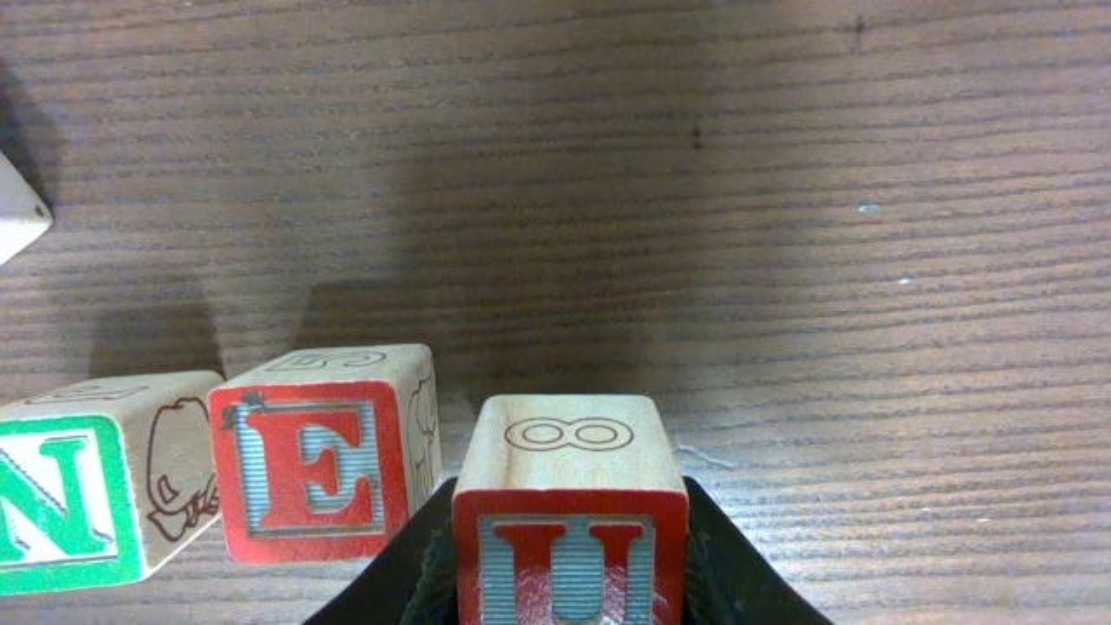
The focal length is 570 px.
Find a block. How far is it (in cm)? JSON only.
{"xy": [568, 504], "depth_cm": 7.0}
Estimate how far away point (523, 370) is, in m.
0.119
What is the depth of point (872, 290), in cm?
11.8
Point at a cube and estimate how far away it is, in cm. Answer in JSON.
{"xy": [325, 424], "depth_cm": 8.8}
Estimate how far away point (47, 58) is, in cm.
10.8
